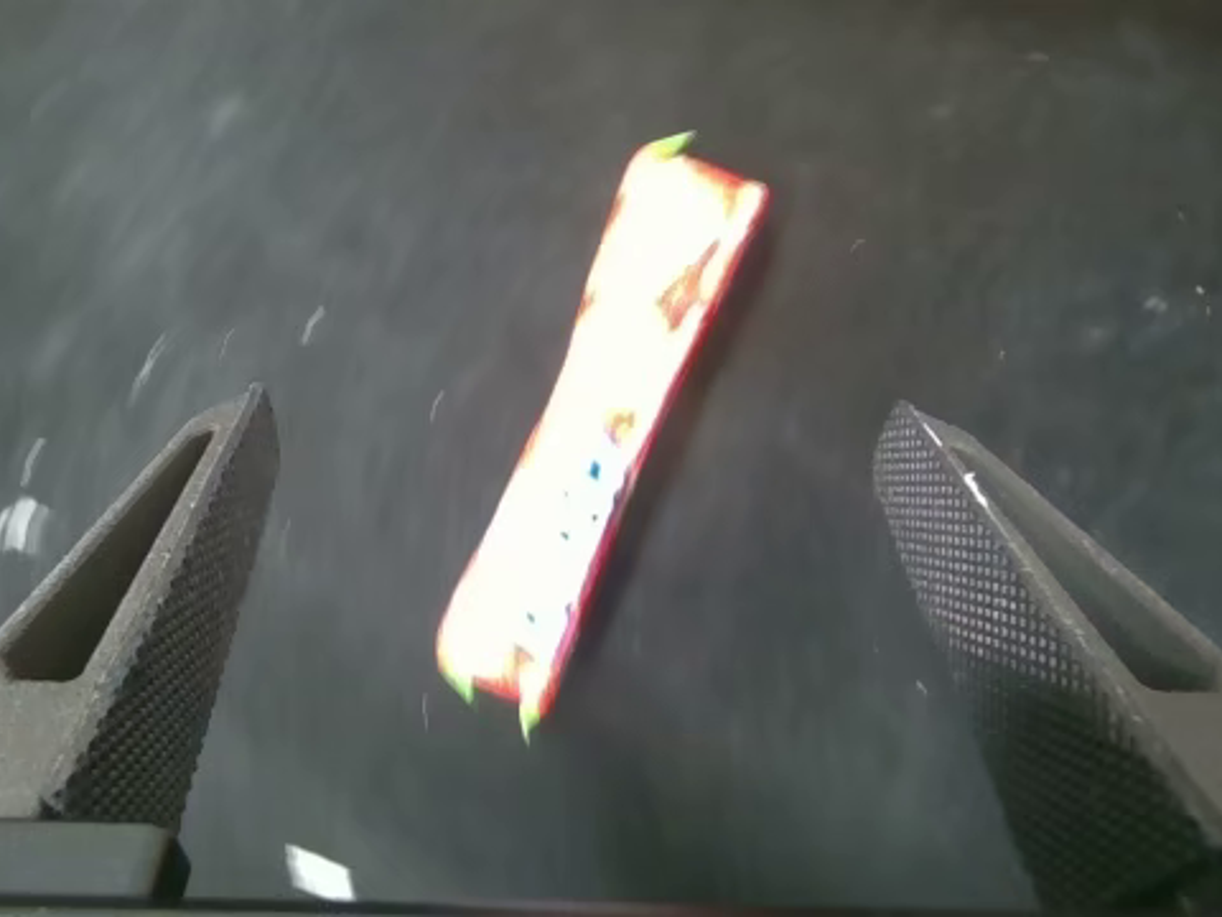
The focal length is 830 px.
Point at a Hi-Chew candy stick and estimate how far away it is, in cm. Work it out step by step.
Position in the image: (686, 212)
Edges: (481, 686), (705, 165)
Size in pixels = √((705 - 481)² + (686 - 165)²) = 567 px
Real size ≈ 12.9 cm
Distance = focal length × real size / size in pixels = 830 × 12.9 / 567 = 18.9 cm
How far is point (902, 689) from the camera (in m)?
0.193
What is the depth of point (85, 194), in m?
0.225
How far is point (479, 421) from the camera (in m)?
0.208
